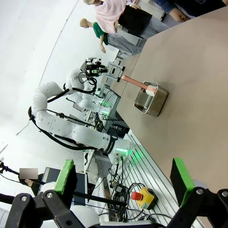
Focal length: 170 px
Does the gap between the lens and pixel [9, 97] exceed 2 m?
Yep.
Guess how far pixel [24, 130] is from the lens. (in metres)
4.06 m.
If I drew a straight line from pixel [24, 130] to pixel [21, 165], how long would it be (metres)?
1.48 m.
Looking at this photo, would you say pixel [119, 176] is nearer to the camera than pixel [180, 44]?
Nope.
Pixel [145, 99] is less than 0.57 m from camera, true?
Nope.
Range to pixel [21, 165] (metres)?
2.81 m.
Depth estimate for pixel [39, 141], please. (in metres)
3.90 m.
